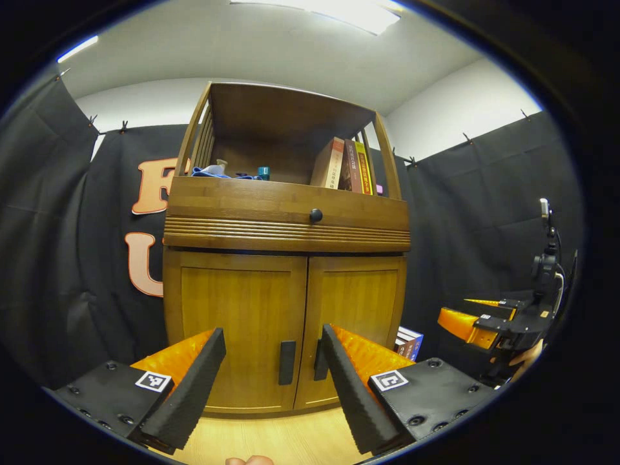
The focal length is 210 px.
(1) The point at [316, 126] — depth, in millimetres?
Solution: About 730mm from the camera.
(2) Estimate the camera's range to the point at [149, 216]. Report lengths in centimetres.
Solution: Its depth is about 69.8cm.
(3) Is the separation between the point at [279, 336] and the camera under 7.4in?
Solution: No.
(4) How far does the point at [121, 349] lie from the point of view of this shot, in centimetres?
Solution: It's about 54.0cm away.
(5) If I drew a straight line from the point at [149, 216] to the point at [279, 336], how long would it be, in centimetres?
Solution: approx 78.7cm
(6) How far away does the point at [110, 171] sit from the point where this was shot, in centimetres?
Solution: 62.0cm, roughly.
